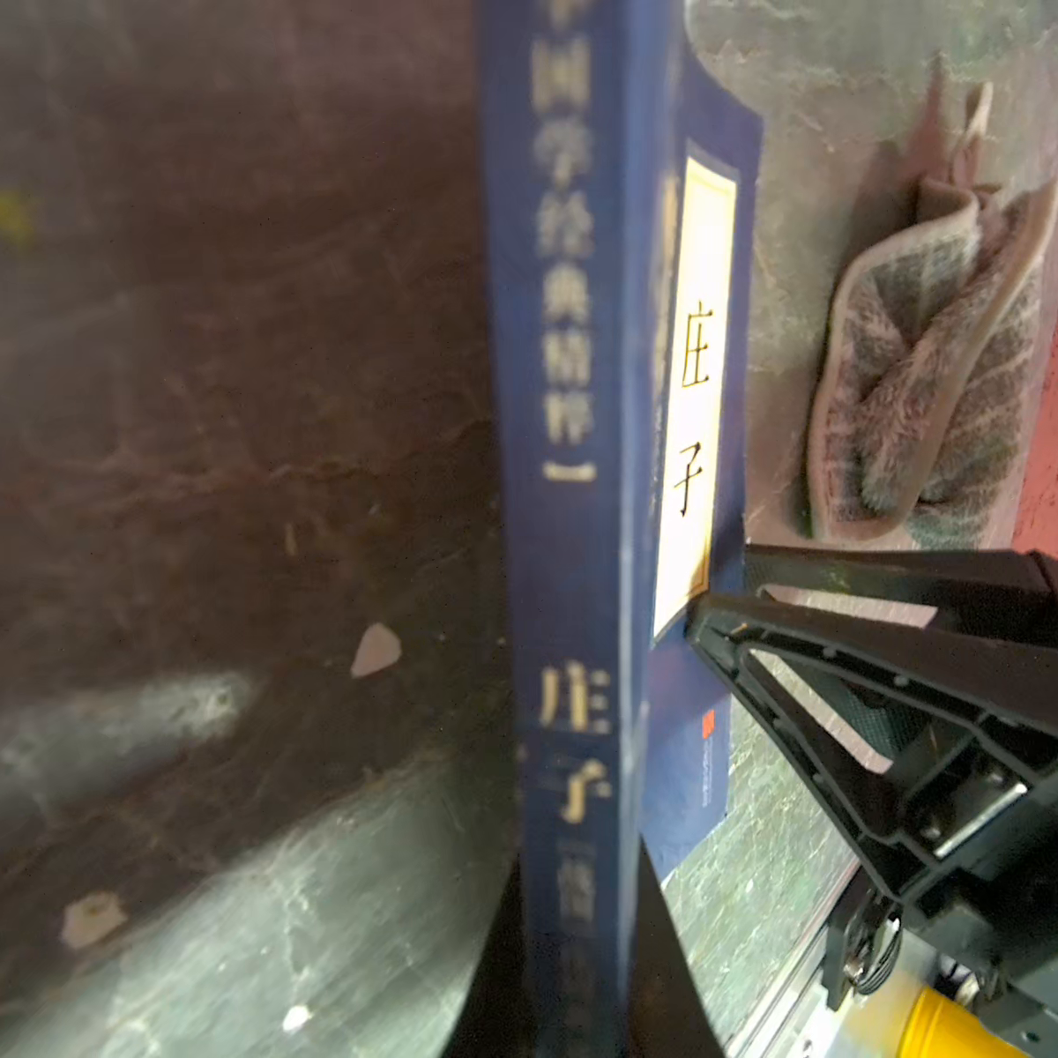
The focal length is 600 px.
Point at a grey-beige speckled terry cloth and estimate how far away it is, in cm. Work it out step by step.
Position in the image: (915, 424)
Edge pixels: (833, 302), (1035, 334)
Span in the image = sqrt((1035 - 833)^2 + (334 - 302)^2) = 205 px
Physical span ≈ 7.2 cm
Depth = focal length * physical span / span in the image = 600 * 7.2 / 205 = 21.1 cm
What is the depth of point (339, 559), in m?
0.094
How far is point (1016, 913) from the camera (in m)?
0.127
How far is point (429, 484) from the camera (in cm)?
10.2
